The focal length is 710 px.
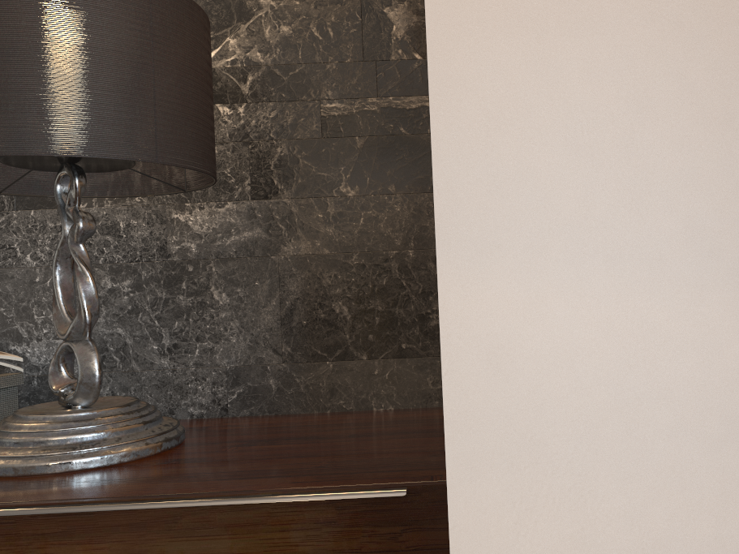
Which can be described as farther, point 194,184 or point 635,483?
point 194,184

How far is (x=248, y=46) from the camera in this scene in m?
1.91

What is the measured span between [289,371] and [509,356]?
109 centimetres

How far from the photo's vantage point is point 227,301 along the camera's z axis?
191 cm

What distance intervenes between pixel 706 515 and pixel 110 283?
1.56 m

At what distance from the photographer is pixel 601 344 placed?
87cm

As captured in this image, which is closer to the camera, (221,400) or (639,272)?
(639,272)

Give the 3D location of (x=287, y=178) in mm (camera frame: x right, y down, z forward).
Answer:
(-209, -255, 1892)

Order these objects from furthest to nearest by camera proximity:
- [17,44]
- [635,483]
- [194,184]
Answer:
[194,184] > [17,44] > [635,483]

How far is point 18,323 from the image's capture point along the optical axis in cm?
197

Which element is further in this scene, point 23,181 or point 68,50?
point 23,181

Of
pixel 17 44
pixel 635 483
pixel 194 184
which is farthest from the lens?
pixel 194 184

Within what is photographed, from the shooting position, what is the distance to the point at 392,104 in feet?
6.11

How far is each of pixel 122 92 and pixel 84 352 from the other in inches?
21.6

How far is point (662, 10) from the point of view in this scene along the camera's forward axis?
876mm

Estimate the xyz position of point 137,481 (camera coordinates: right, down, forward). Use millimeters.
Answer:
(-399, 355, 1306)

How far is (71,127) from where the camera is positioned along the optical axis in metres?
1.34

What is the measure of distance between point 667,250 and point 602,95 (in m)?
0.21

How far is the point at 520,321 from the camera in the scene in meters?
0.88

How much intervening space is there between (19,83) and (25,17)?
0.12 m

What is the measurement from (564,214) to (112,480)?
3.06 ft

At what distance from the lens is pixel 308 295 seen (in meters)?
1.88

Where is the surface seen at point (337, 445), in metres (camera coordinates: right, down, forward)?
(-0.06, 0.34, 1.47)
